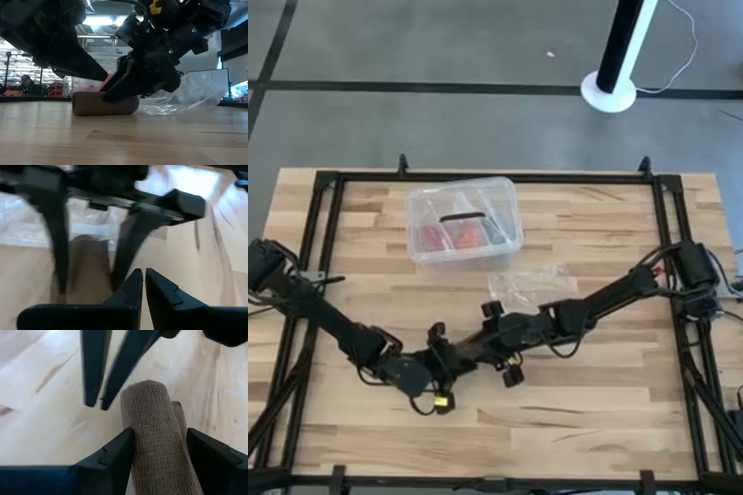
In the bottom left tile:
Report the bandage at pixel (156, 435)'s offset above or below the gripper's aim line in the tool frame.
Up by 0.3 centimetres

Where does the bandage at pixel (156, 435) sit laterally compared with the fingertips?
Left by 0.3 centimetres

